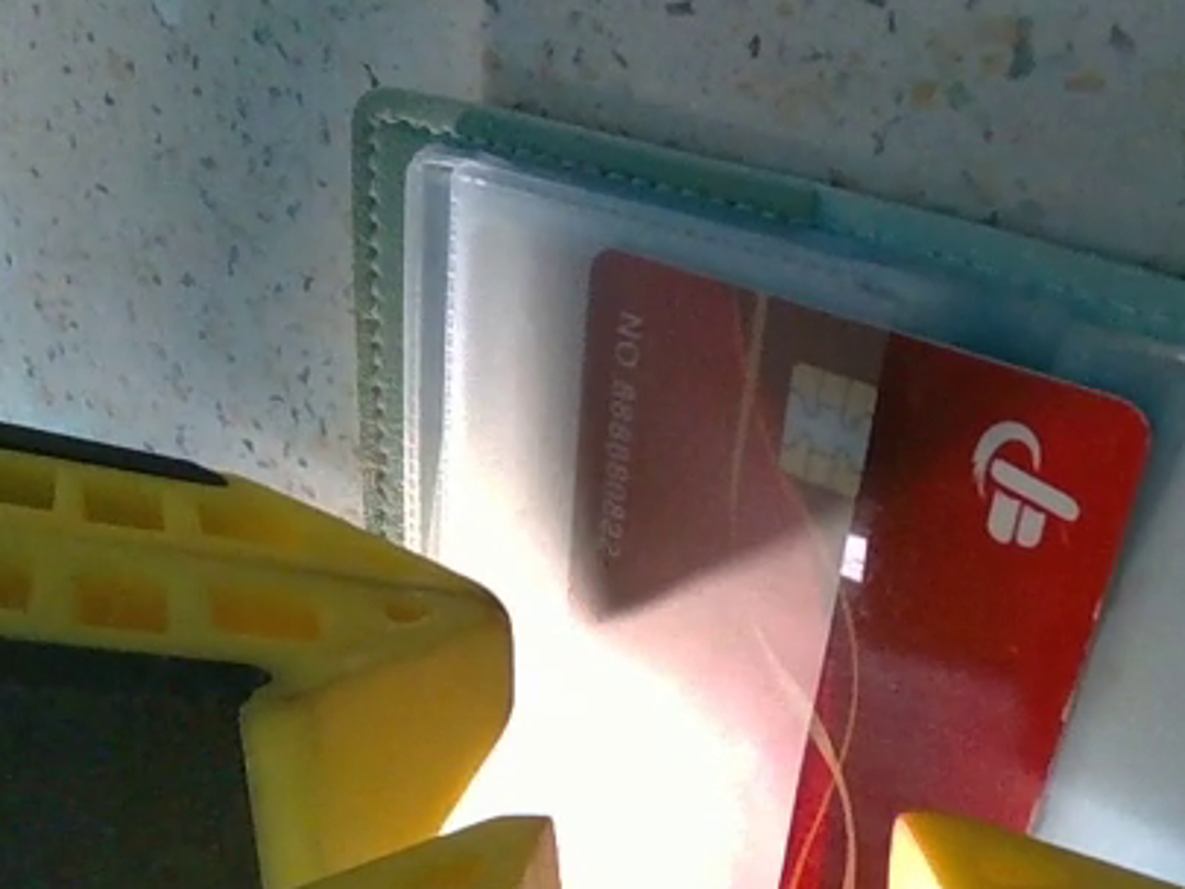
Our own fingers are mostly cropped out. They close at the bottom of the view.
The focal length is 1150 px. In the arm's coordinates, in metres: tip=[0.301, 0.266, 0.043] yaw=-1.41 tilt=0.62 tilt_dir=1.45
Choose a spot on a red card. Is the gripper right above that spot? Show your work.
Red card: at (849, 530)
Going straight down, the gripper lands at: (869, 735)
Gap right in the image ~ -0.003 m
Gap up in the image ~ 0.021 m
Image right, in the arm's axes = (cos(yaw), sin(yaw)) = (cos(-1.41), sin(-1.41)) = (0.160, -0.987)
Image up, in the arm's axes = (-sin(yaw), cos(yaw)) = (0.987, 0.160)
Move = gap right * image right + gap up * image up = -0.003 * (0.160, -0.987) + 0.021 * (0.987, 0.160) = (0.020, 0.006) m
Goal = tip + move = (0.301, 0.266) + (0.020, 0.006) = (0.321, 0.272) m
Length of the move = sqrt(0.020**2 + 0.006**2) = 0.021 m
Lined up (within 0.02 m)? 0.021 >= 0.02, so no
